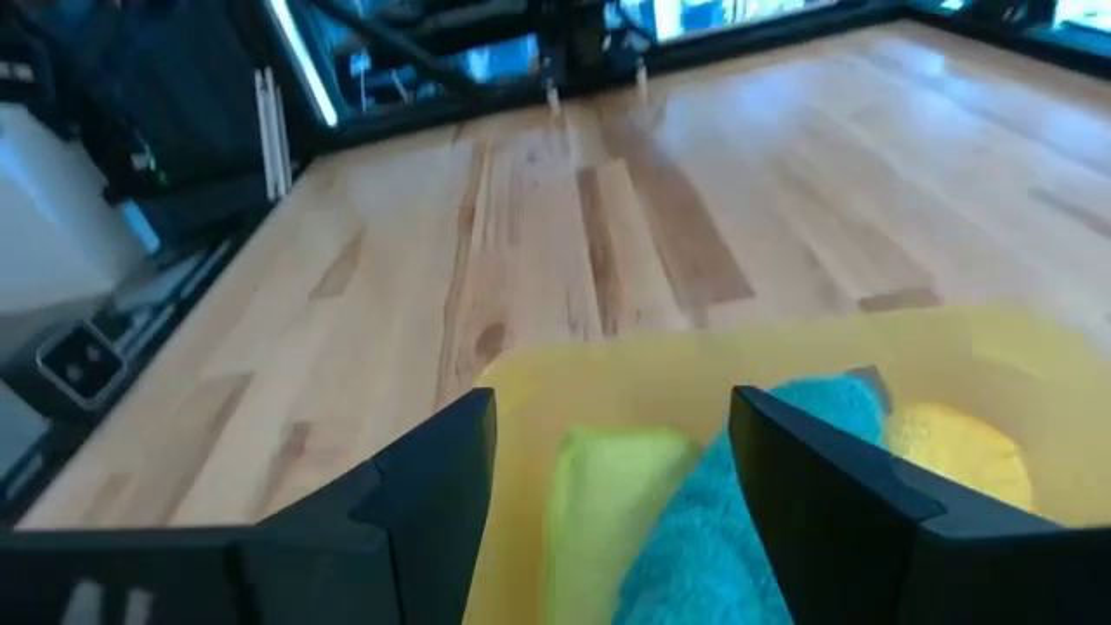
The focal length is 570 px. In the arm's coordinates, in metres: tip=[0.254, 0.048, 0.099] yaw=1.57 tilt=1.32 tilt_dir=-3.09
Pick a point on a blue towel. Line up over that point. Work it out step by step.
Blue towel: at (686, 547)
Where the gripper would land: (654, 596)
Offset right in the picture ≈ 0.011 m
Offset up in the picture ≈ 0.012 m
Picture right, in the arm's axes = (cos(yaw), sin(yaw)) = (cos(1.57), sin(1.57)) = (0.001, 1.000)
Picture up, in the arm's axes = (-sin(yaw), cos(yaw)) = (-1.000, 0.001)
Move = offset right × picture right + offset up × picture up = 0.011 × (0.001, 1.000) + 0.012 × (-1.000, 0.001) = (-0.012, 0.011) m
New position = tip + move = (0.254, 0.048) + (-0.012, 0.011) = (0.242, 0.059) m
Length of the move = √((-0.012)² + 0.011²) = 0.016 m
Already lined up (within 0.02 m)? 0.016 < 0.02, so yes
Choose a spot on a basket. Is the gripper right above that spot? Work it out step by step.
Basket: at (695, 344)
Where the gripper would land: (654, 596)
Offset right in the picture ≈ 0.030 m
Offset up in the picture ≈ 0.103 m
Picture right, in the arm's axes = (cos(yaw), sin(yaw)) = (cos(1.57), sin(1.57)) = (0.001, 1.000)
Picture up, in the arm's axes = (-sin(yaw), cos(yaw)) = (-1.000, 0.001)
Move = offset right × picture right + offset up × picture up = 0.030 × (0.001, 1.000) + 0.103 × (-1.000, 0.001) = (-0.103, 0.030) m
New position = tip + move = (0.254, 0.048) + (-0.103, 0.030) = (0.151, 0.078) m
Length of the move = √((-0.103)² + 0.030²) = 0.107 m
Lined up (within 0.02 m)? 0.107 ≥ 0.02, so no
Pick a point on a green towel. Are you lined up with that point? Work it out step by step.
Green towel: at (599, 506)
Where the gripper would land: (654, 596)
Offset right in the picture ≈ -0.015 m
Offset up in the picture ≈ 0.039 m
Picture right, in the arm's axes = (cos(yaw), sin(yaw)) = (cos(1.57), sin(1.57)) = (0.001, 1.000)
Picture up, in the arm's axes = (-sin(yaw), cos(yaw)) = (-1.000, 0.001)
Move = offset right × picture right + offset up × picture up = -0.015 × (0.001, 1.000) + 0.039 × (-1.000, 0.001) = (-0.039, -0.015) m
New position = tip + move = (0.254, 0.048) + (-0.039, -0.015) = (0.215, 0.033) m
Length of the move = √((-0.039)² + (-0.015)²) = 0.042 m
Lined up (within 0.02 m)? 0.042 ≥ 0.02, so no
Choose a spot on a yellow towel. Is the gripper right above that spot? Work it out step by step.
Yellow towel: at (955, 453)
Where the gripper would land: (654, 596)
Offset right in the picture ≈ 0.106 m
Offset up in the picture ≈ 0.048 m
Picture right, in the arm's axes = (cos(yaw), sin(yaw)) = (cos(1.57), sin(1.57)) = (0.001, 1.000)
Picture up, in the arm's axes = (-sin(yaw), cos(yaw)) = (-1.000, 0.001)
Move = offset right × picture right + offset up × picture up = 0.106 × (0.001, 1.000) + 0.048 × (-1.000, 0.001) = (-0.048, 0.106) m
New position = tip + move = (0.254, 0.048) + (-0.048, 0.106) = (0.206, 0.154) m
Length of the move = √((-0.048)² + 0.106²) = 0.116 m
Lined up (within 0.02 m)? 0.116 ≥ 0.02, so no
